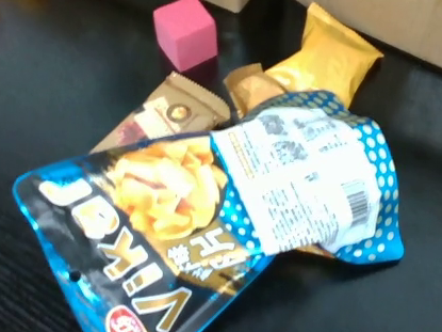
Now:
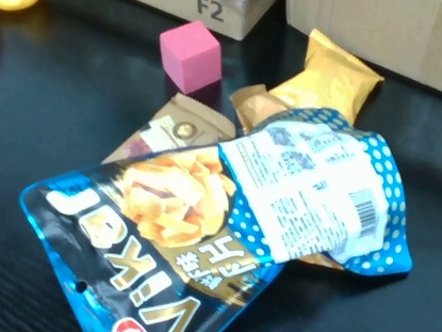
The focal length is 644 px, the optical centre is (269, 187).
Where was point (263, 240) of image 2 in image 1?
[253, 233]
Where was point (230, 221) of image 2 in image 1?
[221, 213]
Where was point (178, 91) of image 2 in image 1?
[173, 69]
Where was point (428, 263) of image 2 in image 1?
[419, 249]
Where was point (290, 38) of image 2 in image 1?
[289, 8]
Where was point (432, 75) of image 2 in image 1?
[433, 52]
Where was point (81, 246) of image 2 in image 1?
[74, 236]
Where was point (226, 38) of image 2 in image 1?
[222, 11]
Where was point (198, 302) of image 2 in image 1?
[189, 292]
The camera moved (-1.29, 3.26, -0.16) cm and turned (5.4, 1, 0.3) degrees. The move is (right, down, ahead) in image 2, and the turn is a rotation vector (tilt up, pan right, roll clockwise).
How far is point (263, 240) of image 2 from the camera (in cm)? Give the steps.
In image 1: (253, 233)
Lens distortion: small
Without the rotation = (253, 233) rotated by (-5.4, -1, -0.3) degrees = (242, 295)
Shift in y = 295 − 240 = 55 px
Pixels from centre = 295 − 187 = 108 px
Depth = (focal length × move down − pixels from centre × move ahead) ÷ shift = (644 × 3.26 − 108 × (-0.16)) ÷ 55 = (2099.44 − (-17.28)) ÷ 55 = 2116.72 ÷ 55 = 38.5 cm
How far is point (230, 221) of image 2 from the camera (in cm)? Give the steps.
In image 1: (221, 213)
Lens distortion: small
Without the rotation = (221, 213) rotated by (-5.4, -1, -0.3) degrees = (210, 275)
Shift in y = 275 − 221 = 54 px
Pixels from centre = 275 − 187 = 88 px
Depth = (focal length × move down − pixels from centre × move ahead) ÷ shift = (644 × 3.26 − 88 × (-0.16)) ÷ 54 = (2099.44 − (-14.08)) ÷ 54 = 2113.52 ÷ 54 = 39.1 cm
